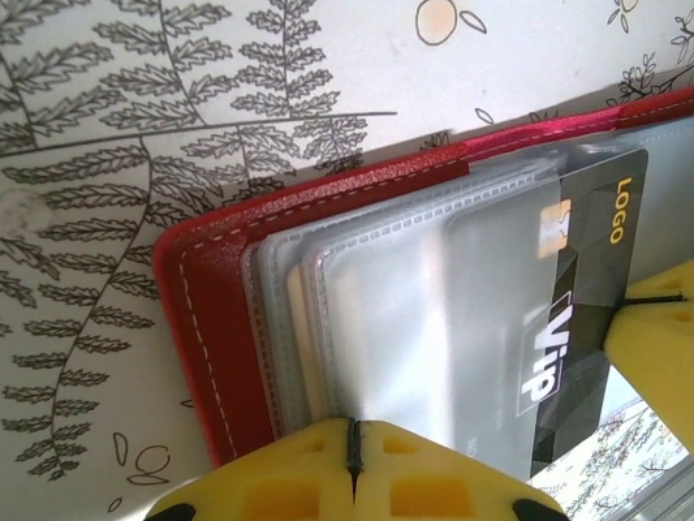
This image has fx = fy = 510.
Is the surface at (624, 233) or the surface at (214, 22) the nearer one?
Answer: the surface at (214, 22)
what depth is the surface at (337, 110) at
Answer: 7.9 cm
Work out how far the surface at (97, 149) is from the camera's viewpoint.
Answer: 6.3 cm
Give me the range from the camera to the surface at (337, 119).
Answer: 8.0 cm
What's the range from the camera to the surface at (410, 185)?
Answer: 8.9 cm
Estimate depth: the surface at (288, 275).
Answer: 7.7 cm
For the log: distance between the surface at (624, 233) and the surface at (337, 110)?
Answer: 7.7 cm
